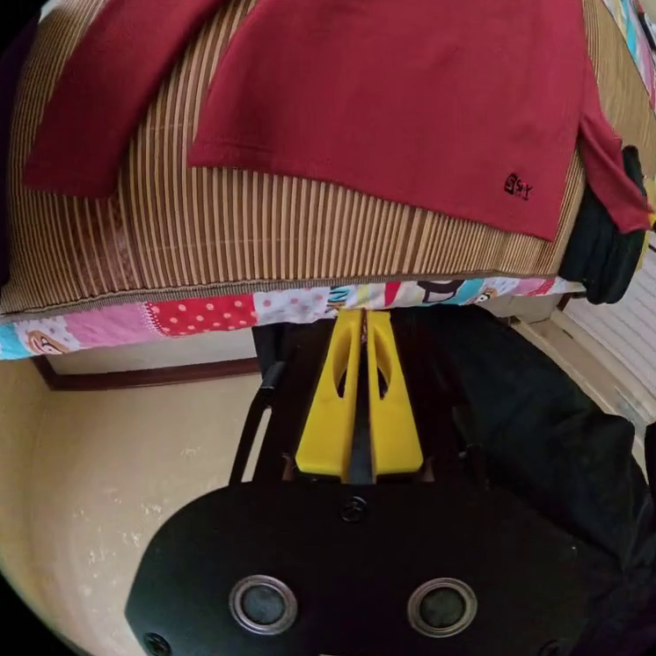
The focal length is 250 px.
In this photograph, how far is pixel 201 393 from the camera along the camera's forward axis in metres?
1.22

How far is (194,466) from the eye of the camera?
932mm

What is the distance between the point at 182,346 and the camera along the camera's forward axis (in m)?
1.17

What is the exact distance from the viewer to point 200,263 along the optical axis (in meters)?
0.24

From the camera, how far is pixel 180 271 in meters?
0.24

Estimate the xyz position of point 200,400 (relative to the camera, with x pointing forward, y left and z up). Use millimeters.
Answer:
(1189, 667, -374)

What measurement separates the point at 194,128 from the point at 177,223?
0.09 metres

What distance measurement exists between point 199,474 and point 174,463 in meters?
0.14

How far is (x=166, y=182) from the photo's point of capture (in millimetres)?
183

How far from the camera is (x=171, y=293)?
0.25 meters

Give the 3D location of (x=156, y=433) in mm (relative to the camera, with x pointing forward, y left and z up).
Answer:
(1030, 867, -519)

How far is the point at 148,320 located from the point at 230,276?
133 millimetres

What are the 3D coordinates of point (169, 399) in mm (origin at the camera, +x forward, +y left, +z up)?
(1180, 866, -385)

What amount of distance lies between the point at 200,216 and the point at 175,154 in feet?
0.22

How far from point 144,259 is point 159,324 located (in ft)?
0.29

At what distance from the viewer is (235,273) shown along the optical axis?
24.7 cm

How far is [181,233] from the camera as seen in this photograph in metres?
0.22
